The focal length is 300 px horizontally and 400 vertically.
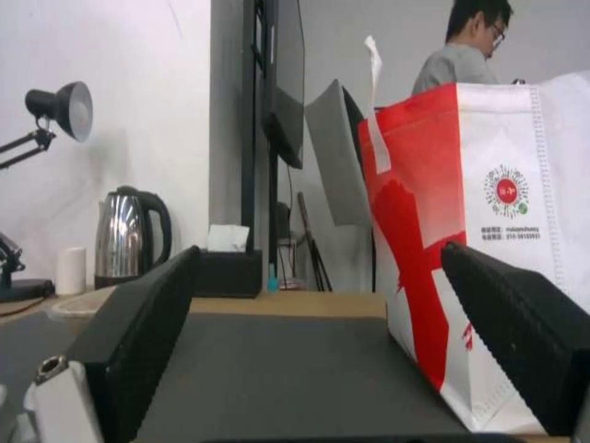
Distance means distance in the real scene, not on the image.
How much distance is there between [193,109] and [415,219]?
812 millimetres

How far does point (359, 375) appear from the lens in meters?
0.441

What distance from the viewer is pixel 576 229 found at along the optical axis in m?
0.314

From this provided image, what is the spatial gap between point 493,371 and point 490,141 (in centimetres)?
18.5

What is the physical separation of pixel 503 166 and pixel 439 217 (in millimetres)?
78

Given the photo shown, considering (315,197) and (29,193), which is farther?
(315,197)

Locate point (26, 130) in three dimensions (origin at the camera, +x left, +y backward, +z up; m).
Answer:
(0.924, -1.025, 0.241)

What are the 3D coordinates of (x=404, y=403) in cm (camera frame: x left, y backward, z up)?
(-13.3, -37.2, -16.6)

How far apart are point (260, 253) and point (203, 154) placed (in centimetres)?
30.5

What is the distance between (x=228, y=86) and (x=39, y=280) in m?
0.744

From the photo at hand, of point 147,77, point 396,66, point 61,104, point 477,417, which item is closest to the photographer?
point 477,417

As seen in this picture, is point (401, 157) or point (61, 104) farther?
point (61, 104)

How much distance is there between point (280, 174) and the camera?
3.381 m

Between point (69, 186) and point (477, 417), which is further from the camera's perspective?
point (69, 186)

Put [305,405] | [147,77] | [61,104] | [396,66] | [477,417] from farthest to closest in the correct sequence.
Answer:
[396,66]
[147,77]
[61,104]
[305,405]
[477,417]

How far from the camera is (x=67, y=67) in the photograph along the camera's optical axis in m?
1.008

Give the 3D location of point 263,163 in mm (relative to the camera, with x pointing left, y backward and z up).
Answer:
(170, -1574, 234)

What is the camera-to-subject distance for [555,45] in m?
2.915

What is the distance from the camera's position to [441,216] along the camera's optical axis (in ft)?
1.120

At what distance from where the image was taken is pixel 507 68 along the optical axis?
2.987m

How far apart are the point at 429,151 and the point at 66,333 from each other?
0.673m

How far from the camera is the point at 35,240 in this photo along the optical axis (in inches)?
40.64

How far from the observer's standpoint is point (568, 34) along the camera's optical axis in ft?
9.500
